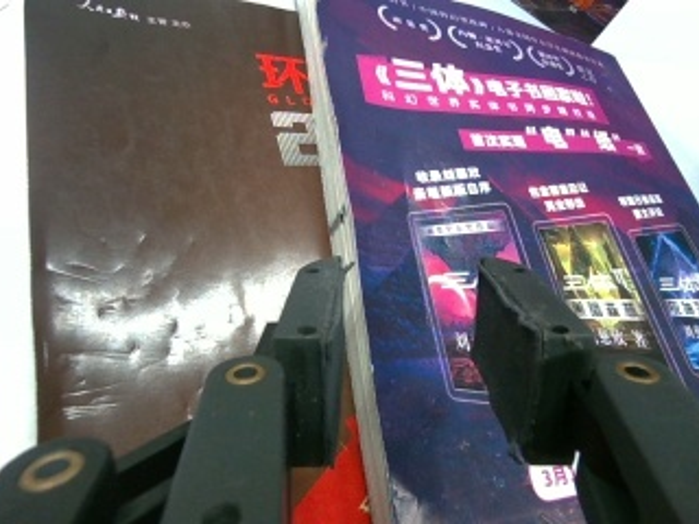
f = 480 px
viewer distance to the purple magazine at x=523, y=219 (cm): 16
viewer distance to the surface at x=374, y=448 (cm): 11
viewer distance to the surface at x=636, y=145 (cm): 21
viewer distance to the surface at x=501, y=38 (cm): 21
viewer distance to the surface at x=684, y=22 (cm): 35
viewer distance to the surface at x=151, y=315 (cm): 11
